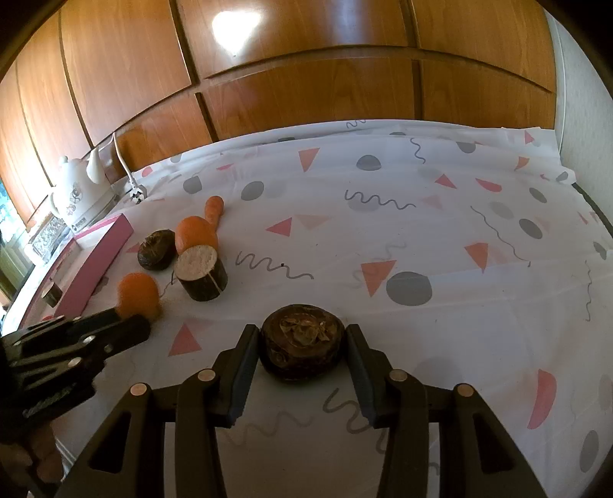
Operator: If someone behind the camera can't find the dark brown fruit at pixel (301, 338), should I say check to the right or left of the dark round fruit at pixel (156, 253)?
Robot: Right
Operator: If a divider is placed between the dark brown fruit at pixel (301, 338) and the dark round fruit at pixel (156, 253), on which side of it in the image does the dark round fruit at pixel (156, 253) end up, right or left?
Robot: Left
Operator: If the only one of the dark brown fruit at pixel (301, 338) and the dark round fruit at pixel (156, 253) left unmoved is the one nearest the lens, is the dark brown fruit at pixel (301, 338) left unmoved?
Robot: Yes
Operator: Suppose the image is rotated 180 degrees. Which of the dark brown fruit at pixel (301, 338) or the dark round fruit at pixel (156, 253) would end up nearer the bottom edge?
Robot: The dark round fruit
